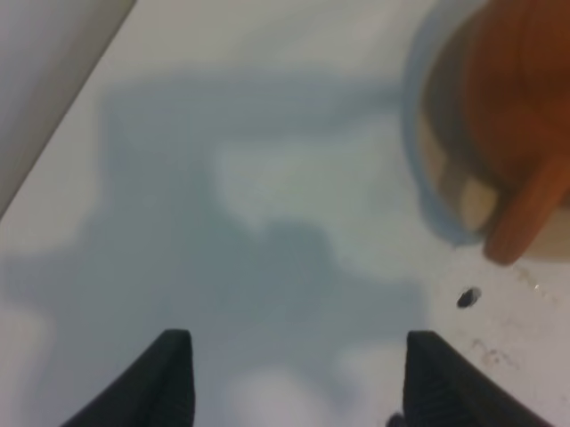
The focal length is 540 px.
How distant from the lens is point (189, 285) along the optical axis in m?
0.24

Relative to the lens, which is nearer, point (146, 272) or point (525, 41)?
point (525, 41)

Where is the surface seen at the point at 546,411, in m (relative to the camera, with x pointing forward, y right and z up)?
(0.192, 0.092, -0.071)

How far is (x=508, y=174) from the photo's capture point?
0.18 meters

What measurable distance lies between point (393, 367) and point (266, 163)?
9.9cm

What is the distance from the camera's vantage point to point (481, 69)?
0.18m

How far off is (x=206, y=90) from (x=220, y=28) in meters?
0.03

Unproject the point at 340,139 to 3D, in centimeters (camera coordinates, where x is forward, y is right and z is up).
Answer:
(23.0, 2.4, 3.0)

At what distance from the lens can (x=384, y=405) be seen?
0.21 m

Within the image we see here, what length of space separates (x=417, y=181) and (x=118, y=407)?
16.2 centimetres

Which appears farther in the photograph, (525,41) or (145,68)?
(145,68)

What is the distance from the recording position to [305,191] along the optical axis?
23.1cm

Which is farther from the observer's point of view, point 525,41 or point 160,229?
point 160,229

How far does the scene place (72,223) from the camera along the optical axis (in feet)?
0.86

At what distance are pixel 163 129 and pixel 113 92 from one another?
3.5 centimetres

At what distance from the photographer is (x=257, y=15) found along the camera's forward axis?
9.67 inches

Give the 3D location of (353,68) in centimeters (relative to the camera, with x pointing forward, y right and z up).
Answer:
(23.4, 3.0, 6.1)

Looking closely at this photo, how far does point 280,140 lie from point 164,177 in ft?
0.19

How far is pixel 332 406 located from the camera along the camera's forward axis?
21.2cm

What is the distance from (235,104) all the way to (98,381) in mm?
139

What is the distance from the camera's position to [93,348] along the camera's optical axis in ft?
0.81
